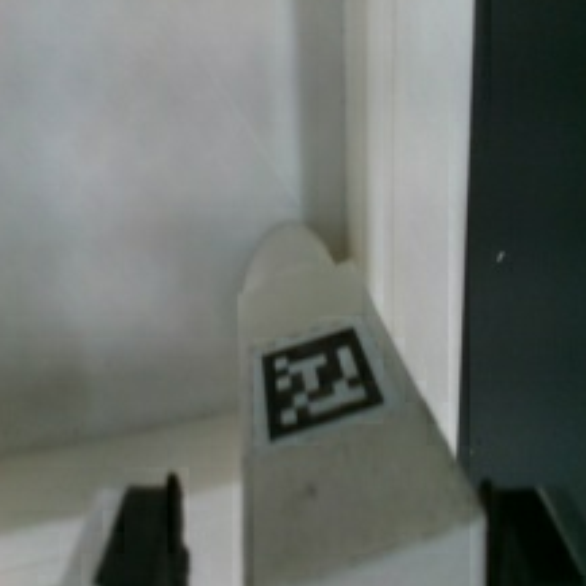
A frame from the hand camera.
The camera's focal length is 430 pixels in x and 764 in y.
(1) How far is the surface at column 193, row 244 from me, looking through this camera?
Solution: 13.3 cm
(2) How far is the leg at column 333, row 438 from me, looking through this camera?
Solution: 6.9 cm
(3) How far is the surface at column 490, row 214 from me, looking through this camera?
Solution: 14.6 cm
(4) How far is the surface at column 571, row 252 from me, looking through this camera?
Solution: 15.2 cm
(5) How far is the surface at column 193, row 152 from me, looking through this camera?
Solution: 12.8 cm
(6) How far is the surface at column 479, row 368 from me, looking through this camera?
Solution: 15.6 cm
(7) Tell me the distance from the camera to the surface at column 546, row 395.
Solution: 16.2 cm
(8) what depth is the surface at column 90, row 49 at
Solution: 12.0 cm
